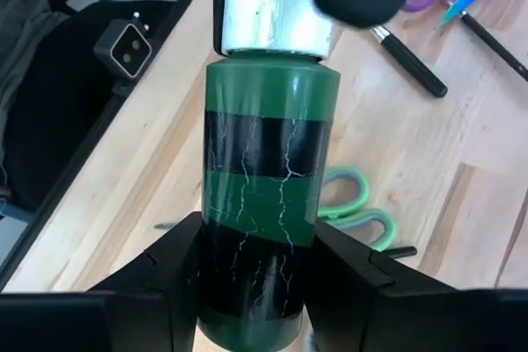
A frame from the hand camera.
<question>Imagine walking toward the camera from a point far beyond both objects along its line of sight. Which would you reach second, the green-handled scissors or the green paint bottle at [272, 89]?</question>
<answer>the green paint bottle</answer>
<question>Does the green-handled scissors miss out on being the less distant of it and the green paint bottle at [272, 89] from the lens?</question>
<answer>yes</answer>
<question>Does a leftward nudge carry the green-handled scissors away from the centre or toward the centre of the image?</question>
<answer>toward the centre</answer>
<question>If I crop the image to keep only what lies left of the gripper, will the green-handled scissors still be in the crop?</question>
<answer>no</answer>
